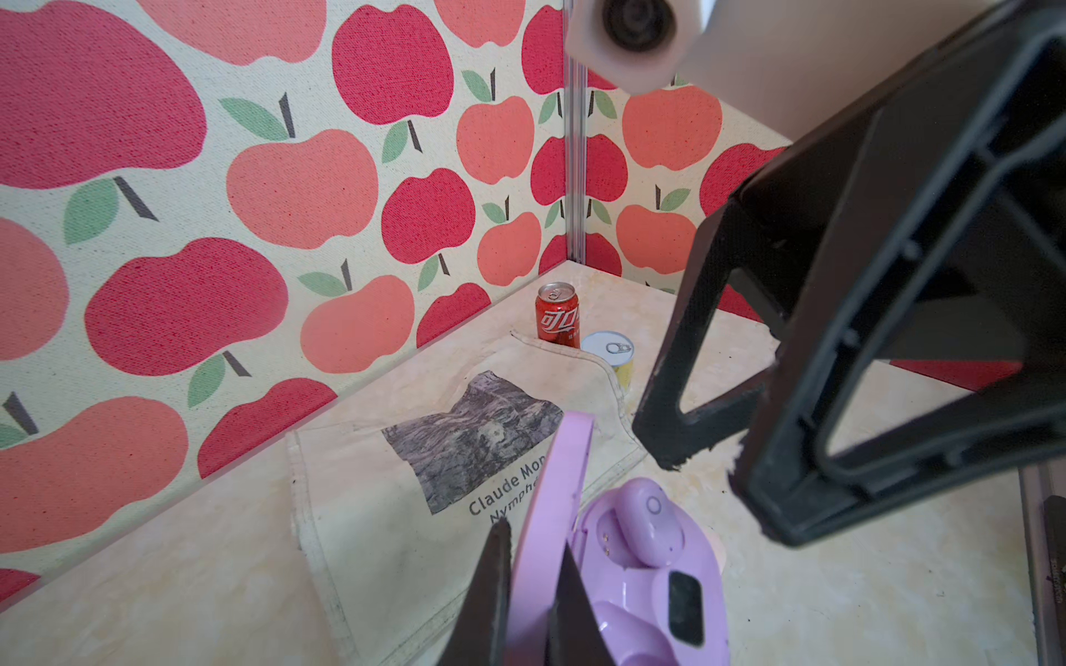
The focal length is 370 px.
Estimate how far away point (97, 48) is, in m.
0.35
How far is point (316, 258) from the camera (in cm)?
53.2
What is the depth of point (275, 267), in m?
0.50
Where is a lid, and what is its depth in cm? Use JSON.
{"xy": [605, 343], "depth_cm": 52.7}
